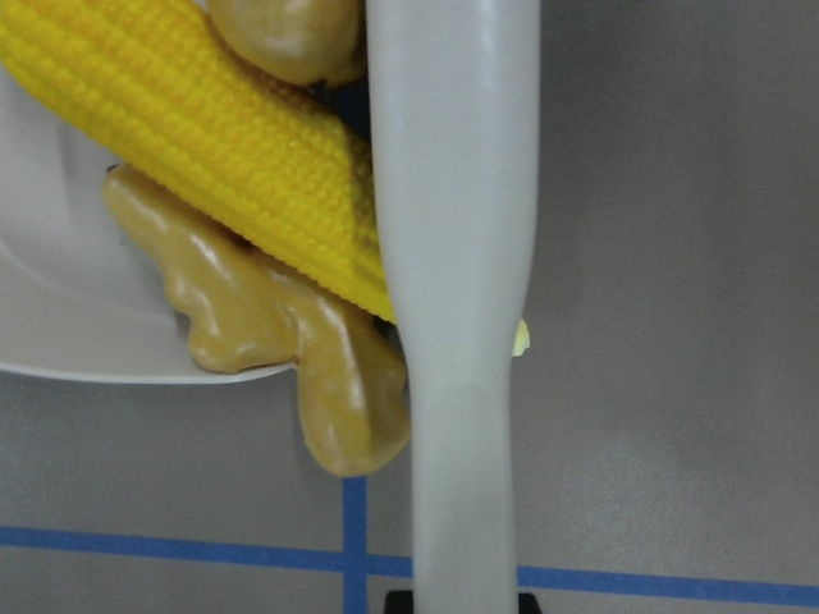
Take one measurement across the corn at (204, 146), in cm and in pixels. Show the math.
Real size ≈ 4.2 cm
Edge pixels: (174, 192), (256, 71)
Size in the image = √((256 - 174)² + (192 - 71)²) = 146 px
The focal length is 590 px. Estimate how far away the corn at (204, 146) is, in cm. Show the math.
Distance = focal length × real size / size in the image = 590 × 4.2 / 146 = 17.0 cm
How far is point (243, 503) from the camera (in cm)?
25.1
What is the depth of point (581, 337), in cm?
22.0
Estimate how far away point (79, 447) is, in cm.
25.2
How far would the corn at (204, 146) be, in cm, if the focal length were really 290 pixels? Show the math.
Distance = focal length × real size / size in the image = 290 × 4.2 / 146 = 8.3 cm
